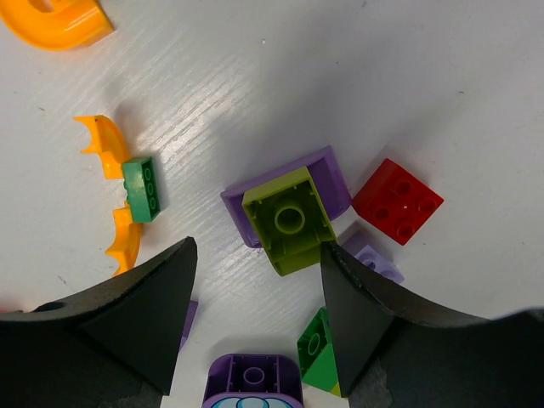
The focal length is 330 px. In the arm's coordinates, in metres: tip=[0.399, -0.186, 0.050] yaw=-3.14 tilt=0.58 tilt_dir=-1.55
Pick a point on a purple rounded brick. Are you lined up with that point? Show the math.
Purple rounded brick: at (253, 387)
Where the gripper would land: (258, 239)
Error right in the image ≈ -0.003 m
Error up in the image ≈ -0.103 m
Image right, in the arm's axes = (cos(yaw), sin(yaw)) = (cos(-3.14), sin(-3.14)) = (-1.000, -0.002)
Image up, in the arm's axes = (-sin(yaw), cos(yaw)) = (0.002, -1.000)
Move = error right * image right + error up * image up = -0.003 * (-1.000, -0.002) + (-0.103) * (0.002, -1.000) = (0.003, 0.103) m
Target = tip + move = (0.399, -0.186) + (0.003, 0.103) = (0.402, -0.083) m
Length of the move = sqrt(0.003^2 + 0.103^2) = 0.103 m
Lined up (within 0.02 m)? 0.103 >= 0.02, so no
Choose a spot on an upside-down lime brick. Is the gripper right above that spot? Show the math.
Upside-down lime brick: at (289, 219)
Where the gripper would land: (258, 239)
Error right in the image ≈ 0.014 m
Error up in the image ≈ 0.007 m
Image right, in the arm's axes = (cos(yaw), sin(yaw)) = (cos(-3.14), sin(-3.14)) = (-1.000, -0.002)
Image up, in the arm's axes = (-sin(yaw), cos(yaw)) = (0.002, -1.000)
Move = error right * image right + error up * image up = 0.014 * (-1.000, -0.002) + 0.007 * (0.002, -1.000) = (-0.014, -0.007) m
Target = tip + move = (0.399, -0.186) + (-0.014, -0.007) = (0.385, -0.193) m
Length of the move = sqrt((-0.014)^2 + (-0.007)^2) = 0.016 m
Lined up (within 0.02 m)? 0.016 < 0.02, so yes
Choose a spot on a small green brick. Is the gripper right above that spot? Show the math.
Small green brick: at (143, 189)
Where the gripper would land: (258, 239)
Error right in the image ≈ -0.059 m
Error up in the image ≈ 0.018 m
Image right, in the arm's axes = (cos(yaw), sin(yaw)) = (cos(-3.14), sin(-3.14)) = (-1.000, -0.002)
Image up, in the arm's axes = (-sin(yaw), cos(yaw)) = (0.002, -1.000)
Move = error right * image right + error up * image up = -0.059 * (-1.000, -0.002) + 0.018 * (0.002, -1.000) = (0.059, -0.018) m
Target = tip + move = (0.399, -0.186) + (0.059, -0.018) = (0.458, -0.204) m
Length of the move = sqrt(0.059^2 + (-0.018)^2) = 0.062 m
Lined up (within 0.02 m)? 0.062 >= 0.02, so no
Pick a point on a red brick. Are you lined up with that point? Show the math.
Red brick: at (398, 201)
Where the gripper would land: (258, 239)
Error right in the image ≈ 0.068 m
Error up in the image ≈ 0.015 m
Image right, in the arm's axes = (cos(yaw), sin(yaw)) = (cos(-3.14), sin(-3.14)) = (-1.000, -0.002)
Image up, in the arm's axes = (-sin(yaw), cos(yaw)) = (0.002, -1.000)
Move = error right * image right + error up * image up = 0.068 * (-1.000, -0.002) + 0.015 * (0.002, -1.000) = (-0.068, -0.015) m
Target = tip + move = (0.399, -0.186) + (-0.068, -0.015) = (0.331, -0.201) m
Length of the move = sqrt((-0.068)^2 + (-0.015)^2) = 0.070 m
Lined up (within 0.02 m)? 0.070 >= 0.02, so no
